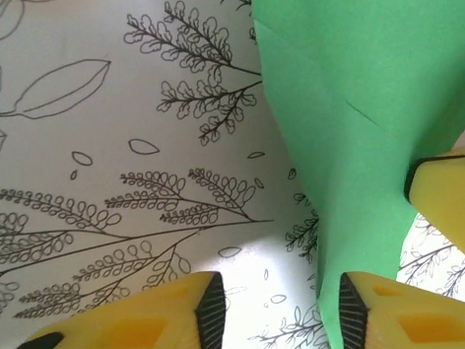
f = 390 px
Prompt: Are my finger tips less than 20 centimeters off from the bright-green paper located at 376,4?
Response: yes

